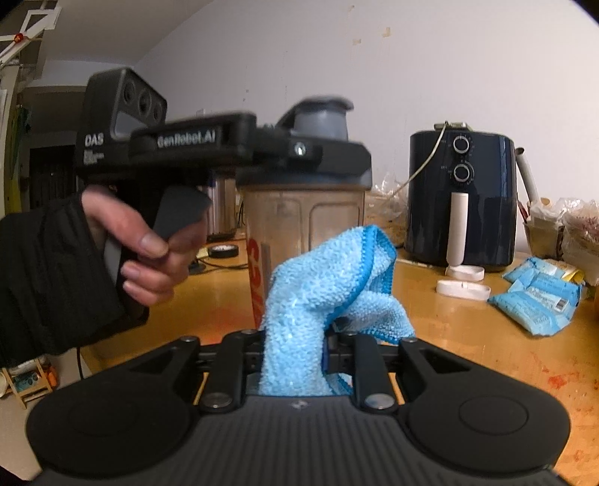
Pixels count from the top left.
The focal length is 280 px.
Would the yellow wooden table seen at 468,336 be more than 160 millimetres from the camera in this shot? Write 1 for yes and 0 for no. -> 1
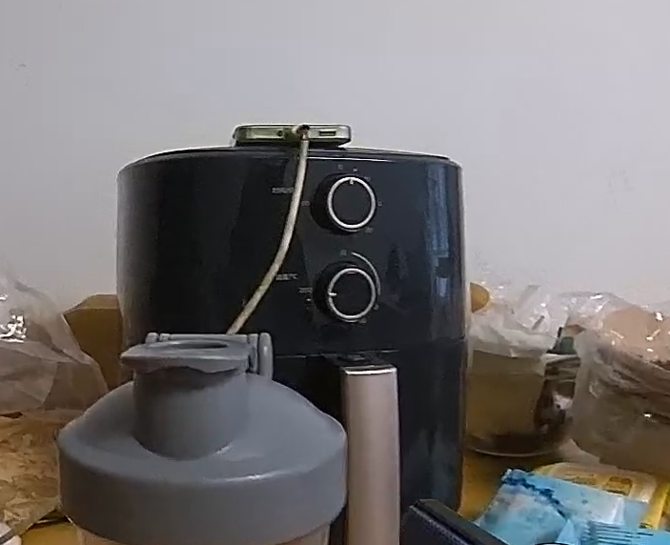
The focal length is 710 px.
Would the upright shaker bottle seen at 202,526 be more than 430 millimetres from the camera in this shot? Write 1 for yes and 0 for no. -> 0
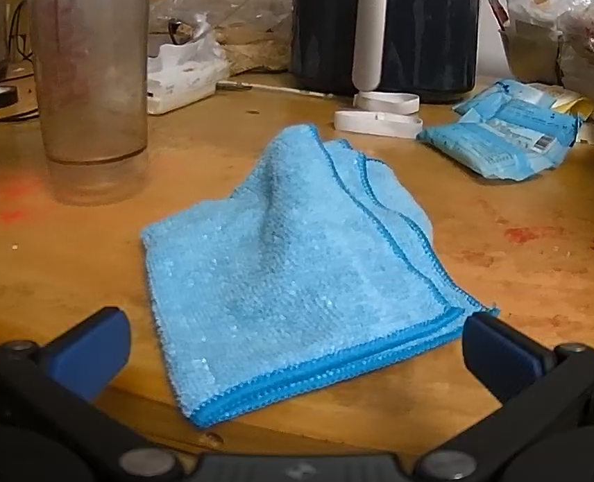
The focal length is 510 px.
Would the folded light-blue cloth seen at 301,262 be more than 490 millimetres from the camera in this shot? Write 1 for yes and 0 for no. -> 0
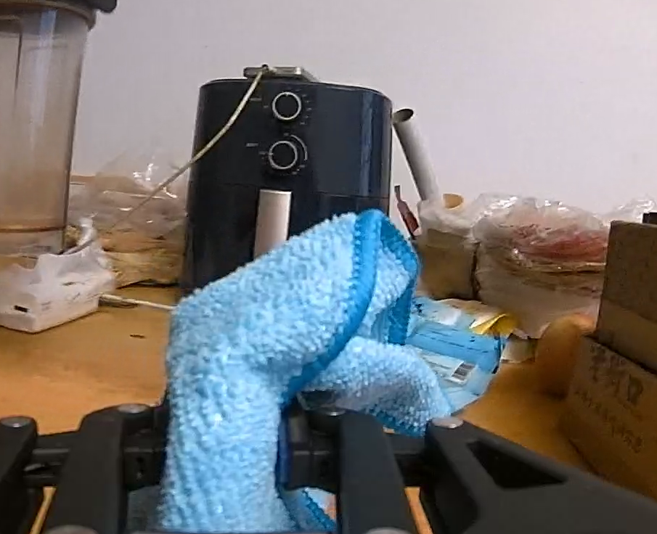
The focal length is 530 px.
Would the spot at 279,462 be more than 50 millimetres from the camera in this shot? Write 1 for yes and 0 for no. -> 1
